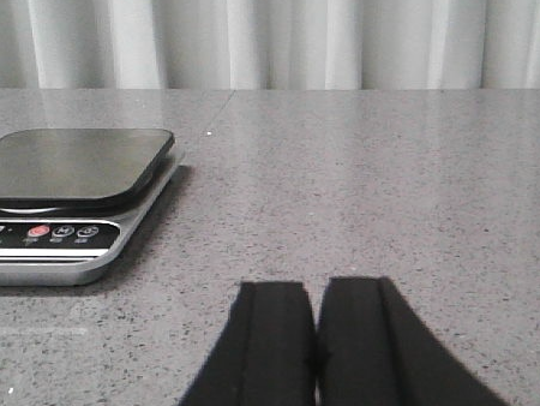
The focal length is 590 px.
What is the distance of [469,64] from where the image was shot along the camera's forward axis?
2.455 ft

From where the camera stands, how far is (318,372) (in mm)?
89

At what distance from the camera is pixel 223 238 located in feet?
1.278

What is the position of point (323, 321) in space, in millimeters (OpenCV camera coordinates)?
(9, 19, 98)

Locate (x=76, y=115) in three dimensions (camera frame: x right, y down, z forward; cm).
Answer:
(-22.0, -10.0, 68.3)

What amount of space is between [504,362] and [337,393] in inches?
8.54

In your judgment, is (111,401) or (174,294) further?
(174,294)

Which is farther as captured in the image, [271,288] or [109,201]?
[109,201]

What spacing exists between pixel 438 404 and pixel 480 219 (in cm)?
35.2

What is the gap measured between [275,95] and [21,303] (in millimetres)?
489

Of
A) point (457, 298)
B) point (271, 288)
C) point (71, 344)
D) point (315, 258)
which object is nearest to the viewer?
point (271, 288)

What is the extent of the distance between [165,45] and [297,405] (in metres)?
0.766

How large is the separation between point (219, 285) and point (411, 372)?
26.3 cm

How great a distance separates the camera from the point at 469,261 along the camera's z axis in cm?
35.2

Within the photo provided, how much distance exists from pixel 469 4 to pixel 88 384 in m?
0.640

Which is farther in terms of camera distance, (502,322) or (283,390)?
(502,322)

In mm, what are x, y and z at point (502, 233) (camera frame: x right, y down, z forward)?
(152, 20, 383)

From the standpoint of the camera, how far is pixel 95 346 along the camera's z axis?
29.3 cm

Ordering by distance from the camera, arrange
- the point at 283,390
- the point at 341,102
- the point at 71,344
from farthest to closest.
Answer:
the point at 341,102
the point at 71,344
the point at 283,390

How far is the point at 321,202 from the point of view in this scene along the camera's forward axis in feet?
1.434

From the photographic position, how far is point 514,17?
0.725 meters

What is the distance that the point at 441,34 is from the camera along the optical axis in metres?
0.735

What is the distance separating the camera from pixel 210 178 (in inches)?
19.31
